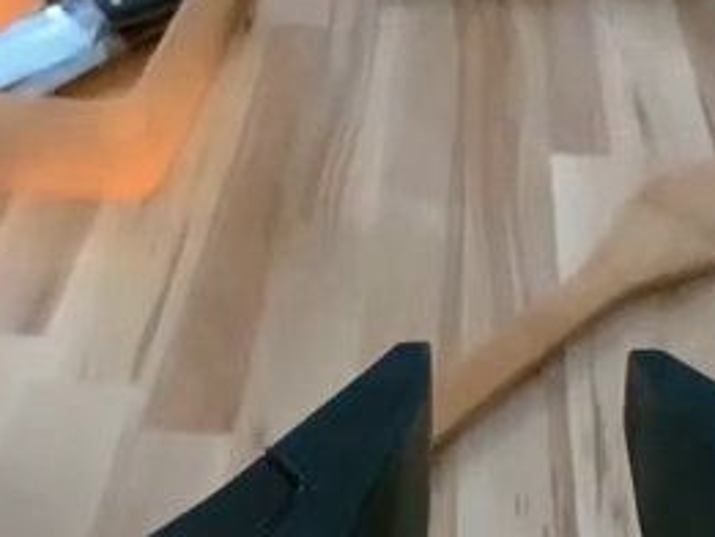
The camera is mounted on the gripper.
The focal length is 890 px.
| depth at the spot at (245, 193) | 45.5 cm |
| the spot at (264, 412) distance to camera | 36.5 cm |
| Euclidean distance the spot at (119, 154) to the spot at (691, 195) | 28.0 cm |
